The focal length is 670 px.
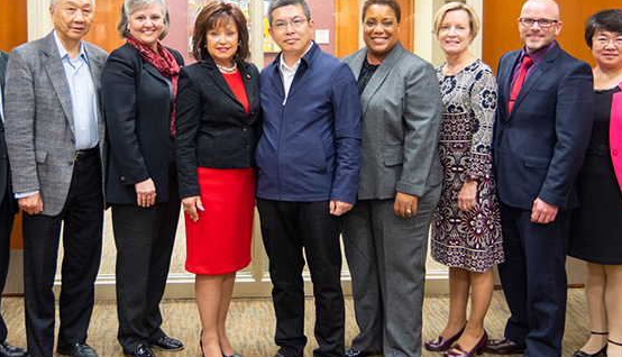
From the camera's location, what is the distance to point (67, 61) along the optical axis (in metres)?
3.02

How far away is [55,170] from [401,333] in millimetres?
1777

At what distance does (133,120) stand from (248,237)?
761mm

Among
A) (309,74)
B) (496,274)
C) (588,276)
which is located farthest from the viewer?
(496,274)

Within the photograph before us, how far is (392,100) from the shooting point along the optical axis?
298cm

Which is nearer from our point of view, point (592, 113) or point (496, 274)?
point (592, 113)

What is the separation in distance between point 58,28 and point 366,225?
1717 mm

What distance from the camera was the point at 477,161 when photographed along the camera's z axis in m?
3.16

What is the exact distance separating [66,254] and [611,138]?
8.65ft

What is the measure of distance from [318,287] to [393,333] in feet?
1.41

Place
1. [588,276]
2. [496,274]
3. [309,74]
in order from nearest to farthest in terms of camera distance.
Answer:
[309,74] < [588,276] < [496,274]

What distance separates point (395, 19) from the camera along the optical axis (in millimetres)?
3029

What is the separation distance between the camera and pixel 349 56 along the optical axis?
3269 millimetres

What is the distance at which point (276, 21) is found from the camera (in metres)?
2.90

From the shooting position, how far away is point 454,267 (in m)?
3.40

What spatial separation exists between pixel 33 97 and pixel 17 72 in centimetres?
13

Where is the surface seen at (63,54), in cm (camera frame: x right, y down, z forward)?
(-115, -57, 299)

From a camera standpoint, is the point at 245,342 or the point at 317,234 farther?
the point at 245,342

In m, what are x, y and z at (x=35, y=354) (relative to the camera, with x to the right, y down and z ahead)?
(-1.31, 0.83, 3.16)

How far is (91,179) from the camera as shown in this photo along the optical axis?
10.3 ft

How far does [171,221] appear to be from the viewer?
3.34 metres

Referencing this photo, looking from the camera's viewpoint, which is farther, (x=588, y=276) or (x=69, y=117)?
(x=588, y=276)

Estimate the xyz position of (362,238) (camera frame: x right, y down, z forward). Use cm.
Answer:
(24, 28, 323)
